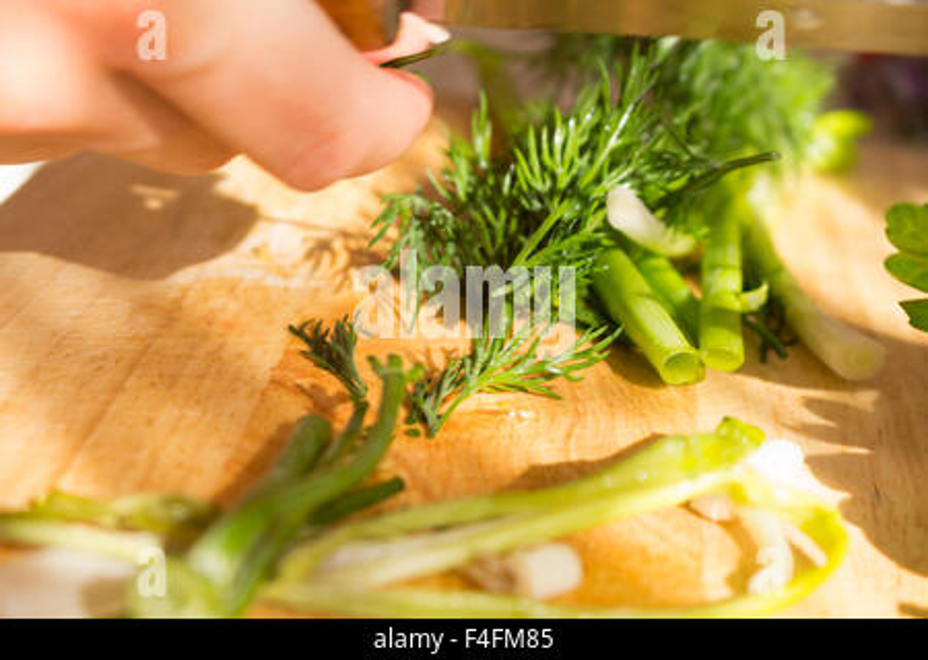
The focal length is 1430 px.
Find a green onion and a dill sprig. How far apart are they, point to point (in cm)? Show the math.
Green onion: at (543, 522), depth ≈ 16.7 cm
Dill sprig: at (553, 180), depth ≈ 21.6 cm
Offset in the image plane ≈ 4.5 cm
Depth offset = 21.6 - 16.7 = 4.9 cm
Straight-line distance = √(offset in the image plane² + depth offset²) = √(4.5² + 4.9²) = 6.7 cm
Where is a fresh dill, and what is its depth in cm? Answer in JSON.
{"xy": [504, 372], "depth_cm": 19.5}
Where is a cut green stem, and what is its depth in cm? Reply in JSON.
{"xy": [807, 314], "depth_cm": 21.6}
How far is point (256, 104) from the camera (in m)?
0.17
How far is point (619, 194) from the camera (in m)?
0.21
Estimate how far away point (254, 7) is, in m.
0.17
